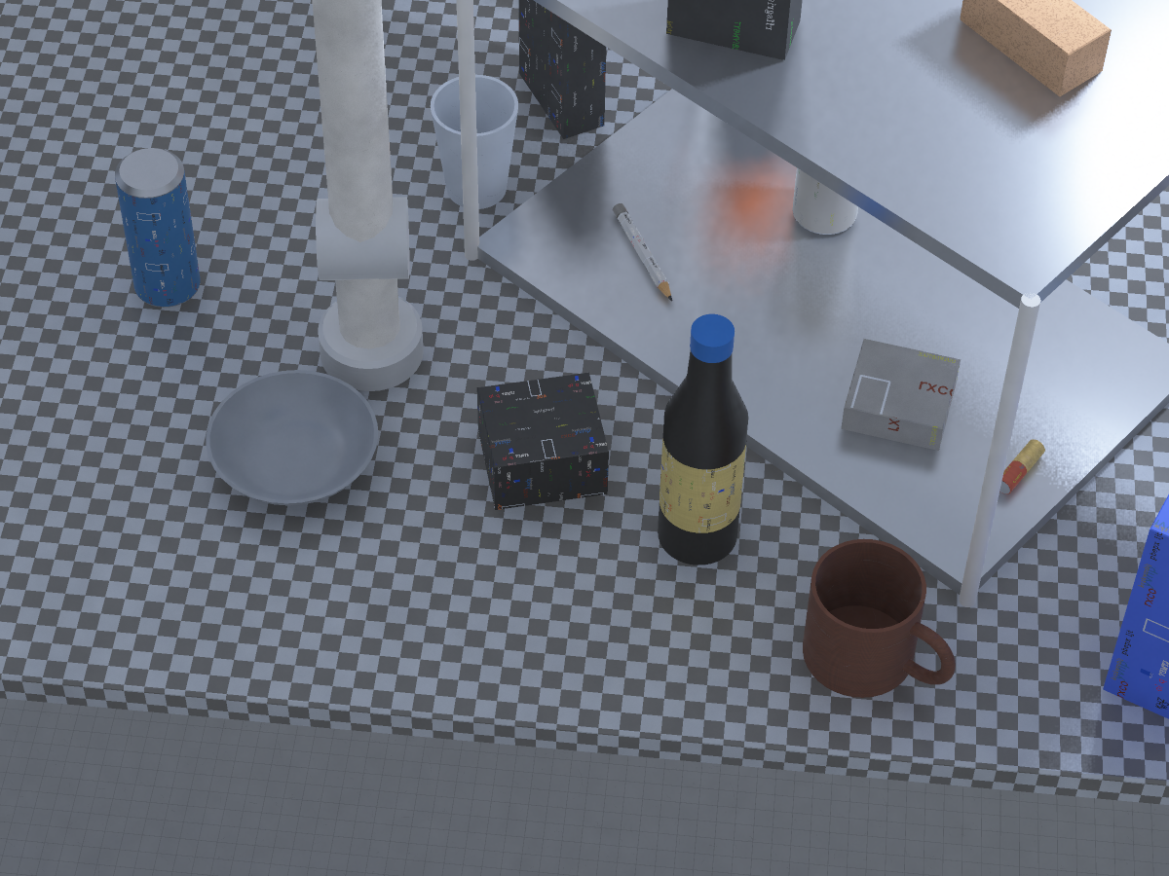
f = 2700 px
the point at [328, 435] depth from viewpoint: 6.8 ft.
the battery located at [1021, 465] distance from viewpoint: 6.7 ft.
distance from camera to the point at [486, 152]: 7.1 ft.
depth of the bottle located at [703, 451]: 6.2 ft.
